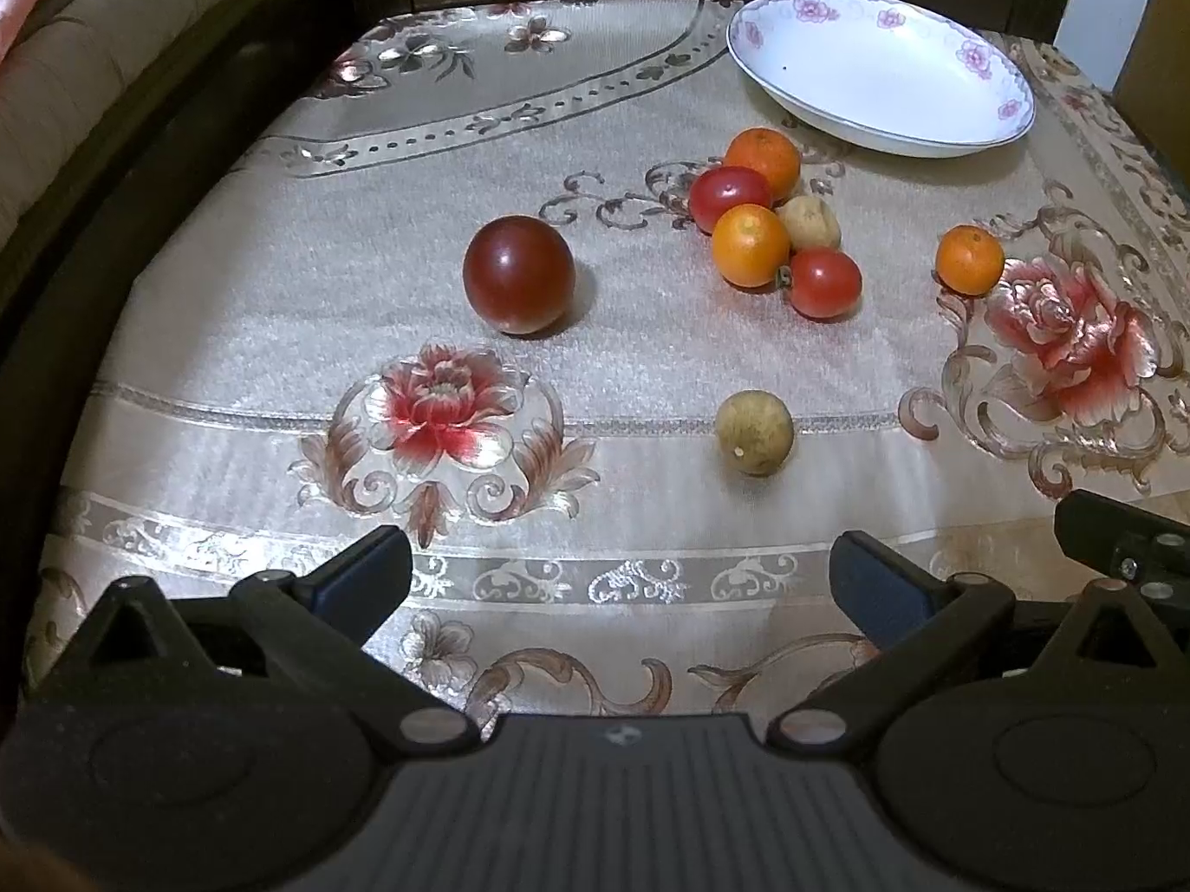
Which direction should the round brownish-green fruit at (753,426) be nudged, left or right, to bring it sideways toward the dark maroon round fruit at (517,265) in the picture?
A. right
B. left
B. left
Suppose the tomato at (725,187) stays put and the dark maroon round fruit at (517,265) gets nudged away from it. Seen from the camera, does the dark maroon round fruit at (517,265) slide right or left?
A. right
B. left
B. left
